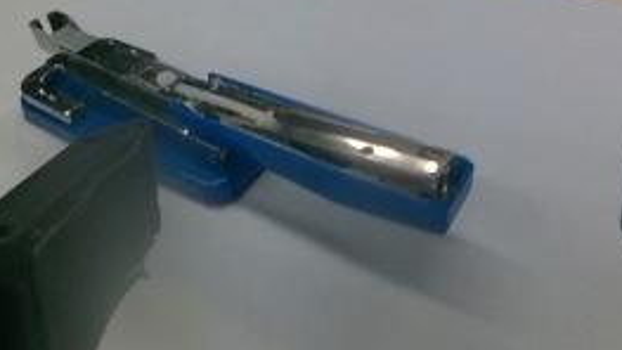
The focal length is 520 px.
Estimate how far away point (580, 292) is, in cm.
15.9
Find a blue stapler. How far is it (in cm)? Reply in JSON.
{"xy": [232, 131], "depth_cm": 18.4}
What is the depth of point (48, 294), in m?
0.060
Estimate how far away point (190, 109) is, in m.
0.194
